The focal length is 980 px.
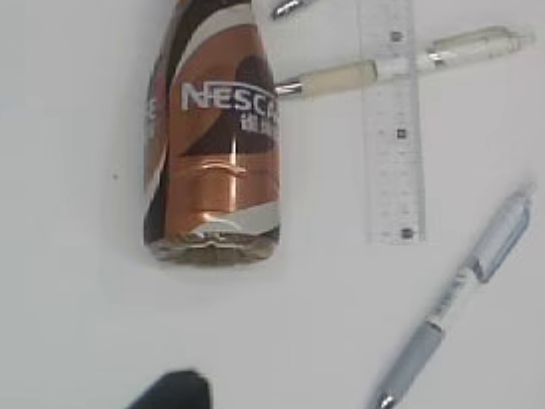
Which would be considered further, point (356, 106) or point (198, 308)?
point (356, 106)

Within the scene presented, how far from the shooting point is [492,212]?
483mm

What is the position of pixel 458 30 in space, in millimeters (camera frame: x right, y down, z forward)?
(96, -91, 504)

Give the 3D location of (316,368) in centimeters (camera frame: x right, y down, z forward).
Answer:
(2.0, 7.5, 45.1)

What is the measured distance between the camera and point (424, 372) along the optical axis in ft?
1.50

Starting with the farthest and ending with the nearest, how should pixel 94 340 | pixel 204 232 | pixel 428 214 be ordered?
pixel 428 214
pixel 94 340
pixel 204 232

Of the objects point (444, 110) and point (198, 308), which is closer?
point (198, 308)

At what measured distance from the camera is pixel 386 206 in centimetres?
47.4

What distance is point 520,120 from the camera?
49.8cm

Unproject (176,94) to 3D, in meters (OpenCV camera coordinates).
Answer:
(-0.040, -0.046, 0.421)

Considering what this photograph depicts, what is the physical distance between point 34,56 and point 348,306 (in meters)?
0.18

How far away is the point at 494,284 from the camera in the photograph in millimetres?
474

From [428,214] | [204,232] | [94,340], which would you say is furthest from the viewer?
[428,214]

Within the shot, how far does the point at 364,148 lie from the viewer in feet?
1.57

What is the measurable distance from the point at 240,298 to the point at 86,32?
14.3 centimetres

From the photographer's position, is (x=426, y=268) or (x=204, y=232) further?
(x=426, y=268)

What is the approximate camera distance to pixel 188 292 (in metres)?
0.45

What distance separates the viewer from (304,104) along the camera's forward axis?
0.48 meters

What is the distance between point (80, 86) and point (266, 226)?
0.388 feet

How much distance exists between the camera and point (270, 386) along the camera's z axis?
44.7 cm

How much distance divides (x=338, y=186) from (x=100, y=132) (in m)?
0.11

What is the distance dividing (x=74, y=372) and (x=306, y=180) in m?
0.13

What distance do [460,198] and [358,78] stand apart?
0.08 metres
